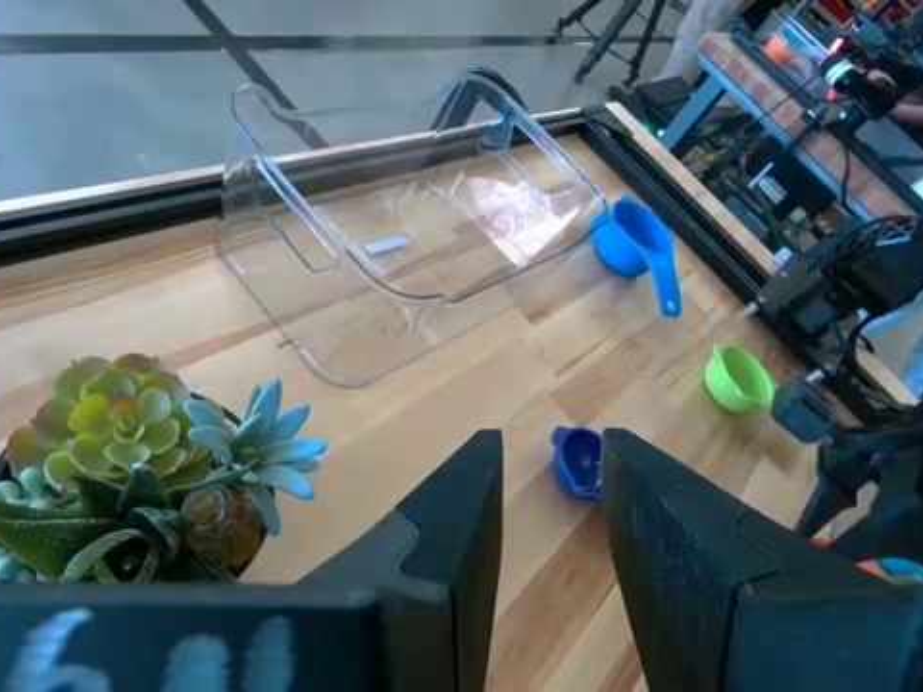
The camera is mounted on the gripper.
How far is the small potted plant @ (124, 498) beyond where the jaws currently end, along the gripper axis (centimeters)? about 8.6 cm
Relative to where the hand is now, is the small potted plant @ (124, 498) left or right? left
